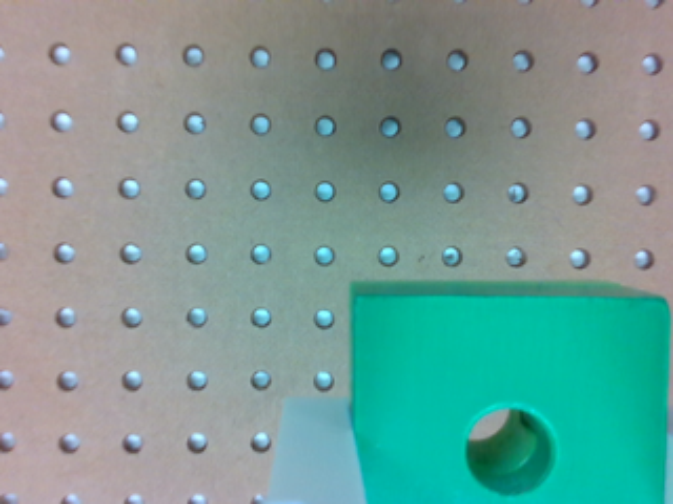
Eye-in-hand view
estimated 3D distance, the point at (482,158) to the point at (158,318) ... 142mm
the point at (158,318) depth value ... 255mm
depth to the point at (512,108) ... 252mm
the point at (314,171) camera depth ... 252mm
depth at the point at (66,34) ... 247mm
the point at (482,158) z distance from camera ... 254mm
